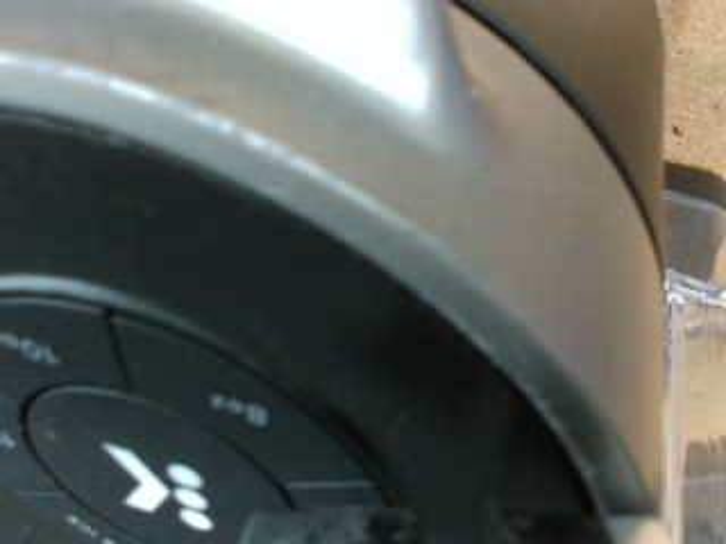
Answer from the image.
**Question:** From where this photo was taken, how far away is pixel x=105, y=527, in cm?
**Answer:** Pixel x=105, y=527 sits about 10.5 cm away.

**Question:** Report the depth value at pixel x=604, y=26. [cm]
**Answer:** Looks like 9.7 cm.

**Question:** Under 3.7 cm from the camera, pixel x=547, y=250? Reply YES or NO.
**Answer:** NO

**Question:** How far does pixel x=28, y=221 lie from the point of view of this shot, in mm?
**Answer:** About 64 mm.

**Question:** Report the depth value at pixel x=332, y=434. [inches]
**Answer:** It's roughly 2.8 in from the lens.

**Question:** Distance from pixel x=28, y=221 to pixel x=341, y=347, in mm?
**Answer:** Roughly 31 mm in a straight line.

